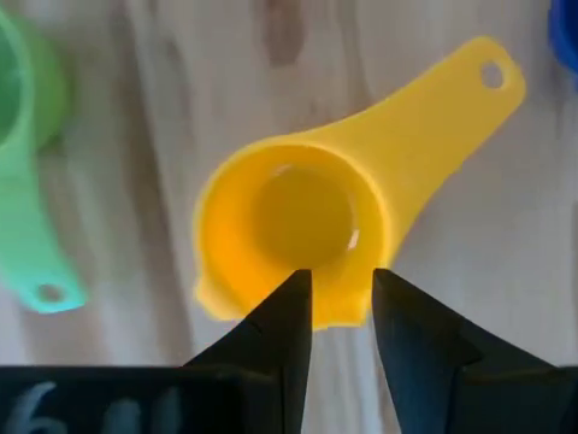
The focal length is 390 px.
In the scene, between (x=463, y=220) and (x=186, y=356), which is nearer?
(x=463, y=220)

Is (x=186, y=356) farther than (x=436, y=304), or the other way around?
(x=186, y=356)

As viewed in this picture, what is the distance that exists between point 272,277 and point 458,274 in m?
0.085

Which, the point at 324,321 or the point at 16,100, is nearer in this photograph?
the point at 324,321

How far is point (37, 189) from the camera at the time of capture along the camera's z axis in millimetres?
158

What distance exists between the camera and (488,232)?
171mm

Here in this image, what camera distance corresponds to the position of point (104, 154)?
0.603 feet

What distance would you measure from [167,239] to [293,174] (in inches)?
2.67

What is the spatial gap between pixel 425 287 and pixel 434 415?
119mm

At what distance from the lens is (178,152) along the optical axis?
0.180 meters

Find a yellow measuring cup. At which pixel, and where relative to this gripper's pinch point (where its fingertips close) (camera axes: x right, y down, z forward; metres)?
(296,229), offset (-0.013, -0.014, 0.067)

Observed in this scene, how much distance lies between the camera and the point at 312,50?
16.6 cm

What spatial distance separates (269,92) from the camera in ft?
0.561

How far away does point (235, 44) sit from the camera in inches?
6.66

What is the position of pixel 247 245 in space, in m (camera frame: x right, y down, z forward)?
(-0.018, 0.012, 0.170)

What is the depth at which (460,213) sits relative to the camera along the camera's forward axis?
171 mm

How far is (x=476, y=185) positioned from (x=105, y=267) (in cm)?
17.8

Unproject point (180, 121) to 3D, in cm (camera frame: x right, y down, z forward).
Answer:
(-4.9, -4.3, 17.7)
